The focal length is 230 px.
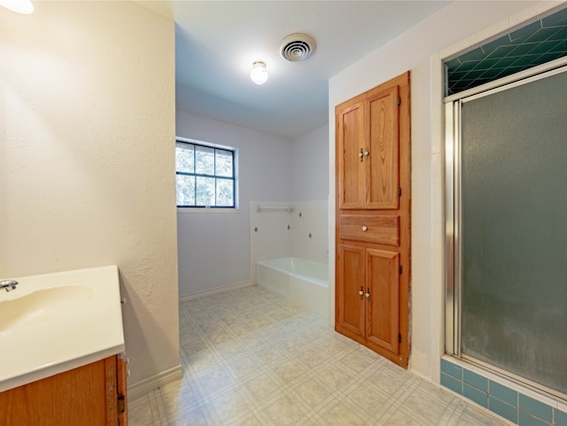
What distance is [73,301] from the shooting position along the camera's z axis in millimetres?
982

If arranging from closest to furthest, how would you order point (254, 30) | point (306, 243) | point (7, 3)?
1. point (7, 3)
2. point (254, 30)
3. point (306, 243)

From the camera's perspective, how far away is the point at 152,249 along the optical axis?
1.43 m

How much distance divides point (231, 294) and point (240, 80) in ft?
8.37

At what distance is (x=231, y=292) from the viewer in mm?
3150

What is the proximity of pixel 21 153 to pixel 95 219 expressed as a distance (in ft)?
1.45

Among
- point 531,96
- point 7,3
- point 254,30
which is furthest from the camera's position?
point 254,30

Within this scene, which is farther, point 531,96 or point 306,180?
point 306,180

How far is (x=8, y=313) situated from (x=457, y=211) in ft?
7.43

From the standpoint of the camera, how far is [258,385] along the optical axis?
145cm

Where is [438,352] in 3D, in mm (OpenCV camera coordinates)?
(970, 877, 1487)

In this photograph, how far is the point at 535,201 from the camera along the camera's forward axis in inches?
49.7

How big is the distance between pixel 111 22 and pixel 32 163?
0.93m

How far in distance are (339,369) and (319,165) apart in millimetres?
2683

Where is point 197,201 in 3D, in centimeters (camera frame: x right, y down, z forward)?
(-118, -16, 308)

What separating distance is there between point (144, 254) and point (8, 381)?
0.99 metres

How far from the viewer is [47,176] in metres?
1.13

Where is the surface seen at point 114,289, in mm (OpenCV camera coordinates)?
(-765, 344, 995)

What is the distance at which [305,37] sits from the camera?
164 centimetres

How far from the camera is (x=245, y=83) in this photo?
2.20m

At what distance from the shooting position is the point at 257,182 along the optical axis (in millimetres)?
3566

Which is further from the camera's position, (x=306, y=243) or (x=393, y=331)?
(x=306, y=243)
